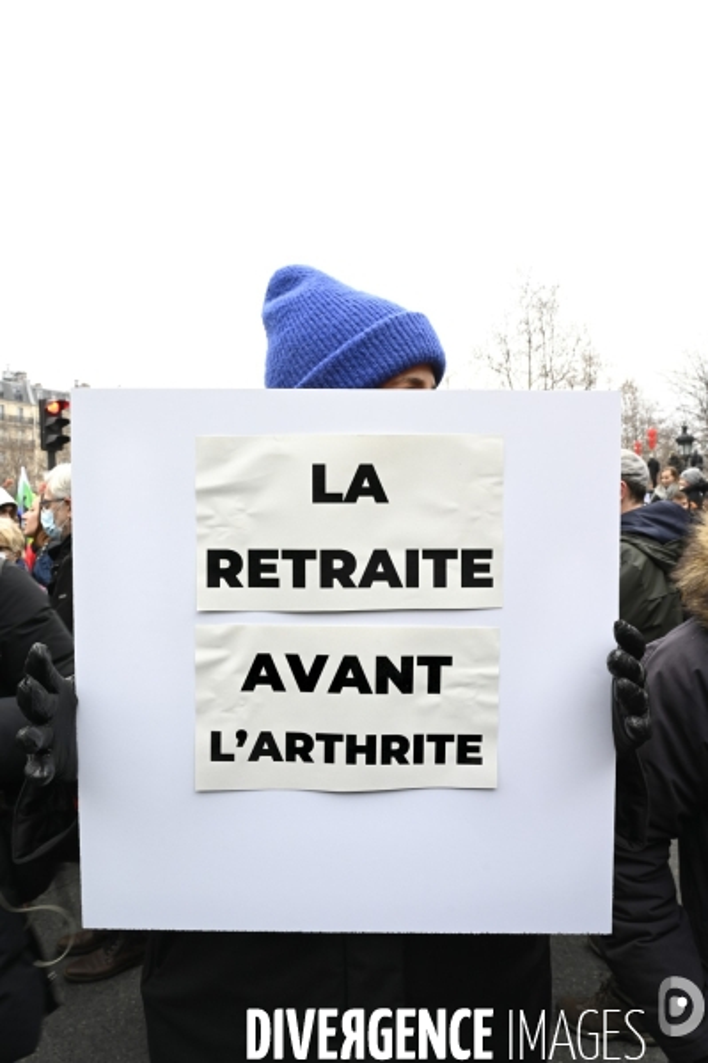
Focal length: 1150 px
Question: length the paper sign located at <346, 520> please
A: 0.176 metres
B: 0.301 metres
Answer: B: 0.301 metres

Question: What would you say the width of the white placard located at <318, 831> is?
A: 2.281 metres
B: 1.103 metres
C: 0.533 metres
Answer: C: 0.533 metres

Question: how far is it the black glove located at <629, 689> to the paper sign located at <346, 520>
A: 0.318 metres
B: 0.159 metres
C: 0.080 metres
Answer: A: 0.318 metres

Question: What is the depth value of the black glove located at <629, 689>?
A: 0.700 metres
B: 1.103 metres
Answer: B: 1.103 metres

